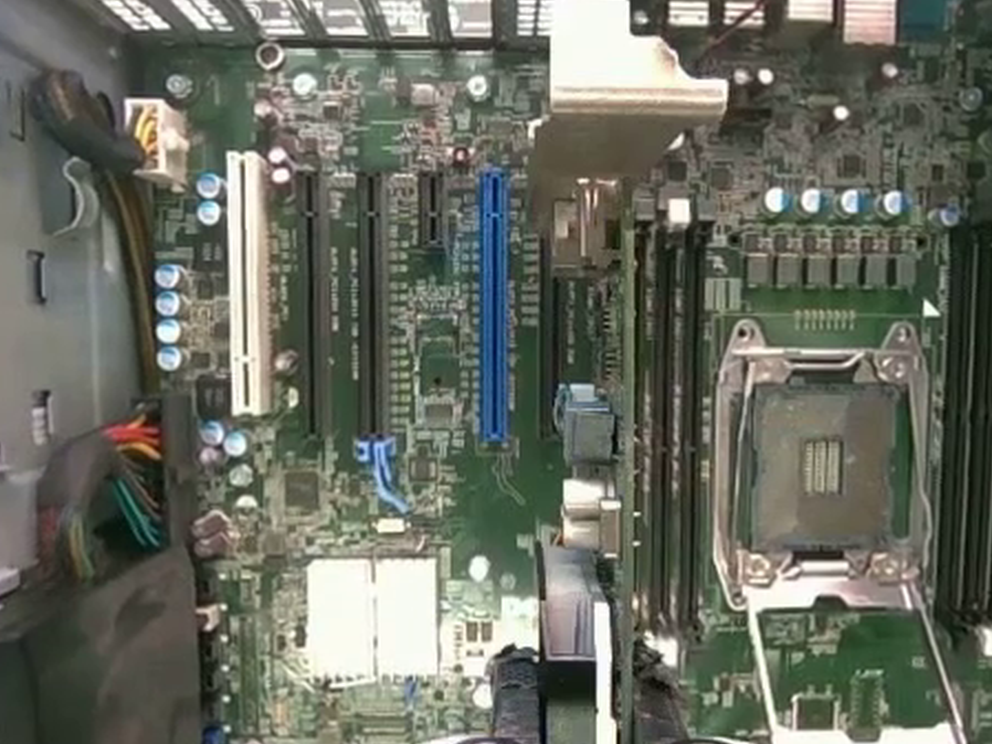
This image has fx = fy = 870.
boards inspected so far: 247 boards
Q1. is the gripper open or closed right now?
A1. I can't tell, the gripper's fingers aren't clearly visible here.

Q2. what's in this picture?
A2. The inside of a computer case, with a green motherboard carrying expansion slots, memory slots, a CPU socket, a heatsink and some cables.

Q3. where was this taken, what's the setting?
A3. Inside an open computer case

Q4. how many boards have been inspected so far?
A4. 247 boards

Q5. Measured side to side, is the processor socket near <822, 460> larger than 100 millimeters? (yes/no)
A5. no

